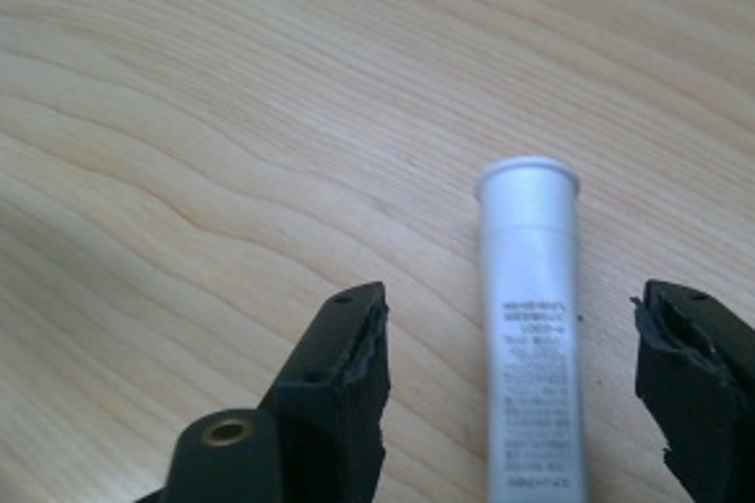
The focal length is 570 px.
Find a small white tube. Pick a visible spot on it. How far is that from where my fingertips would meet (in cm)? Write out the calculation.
Where the fingertips would meet: pixel (509, 316), depth ≈ 11.2 cm
Small white tube: pixel (535, 389), depth ≈ 11.6 cm
Ahead = object depth − fingertip depth = 11.6 − 11.2 = 0.4 cm
Right of the fingertips ≈ 0.5 cm
Down from the fingertips ≈ 1.5 cm
Distance = √(ahead² + right² + down²) = √(0.4² + 0.5² + 1.5²) = 1.6 cm
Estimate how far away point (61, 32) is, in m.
0.194
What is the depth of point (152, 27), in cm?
19.4
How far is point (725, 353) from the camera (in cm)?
7.5
